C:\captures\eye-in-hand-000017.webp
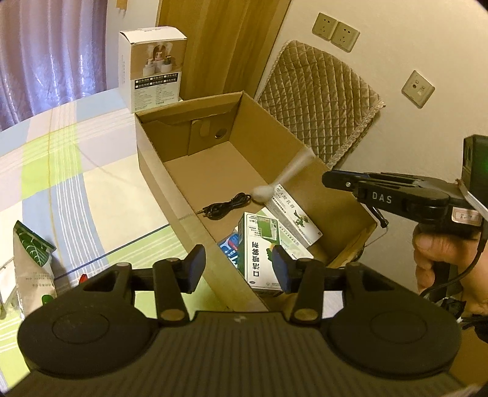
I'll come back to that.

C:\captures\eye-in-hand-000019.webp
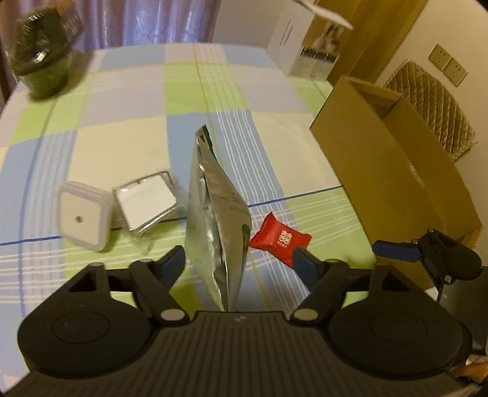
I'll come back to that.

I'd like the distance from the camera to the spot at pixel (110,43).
97.2 centimetres
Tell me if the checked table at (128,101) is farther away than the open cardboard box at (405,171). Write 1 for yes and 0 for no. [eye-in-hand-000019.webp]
1
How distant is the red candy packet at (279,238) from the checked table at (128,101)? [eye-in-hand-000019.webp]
32.0 centimetres
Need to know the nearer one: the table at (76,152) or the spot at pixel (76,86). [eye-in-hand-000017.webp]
the table at (76,152)
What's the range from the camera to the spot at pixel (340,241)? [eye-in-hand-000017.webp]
35.5 centimetres
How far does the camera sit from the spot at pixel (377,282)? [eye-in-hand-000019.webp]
7.1 centimetres
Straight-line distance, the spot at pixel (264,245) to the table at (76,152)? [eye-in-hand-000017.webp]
40.8 centimetres
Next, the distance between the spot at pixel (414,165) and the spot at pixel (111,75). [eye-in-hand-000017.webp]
147.2 centimetres
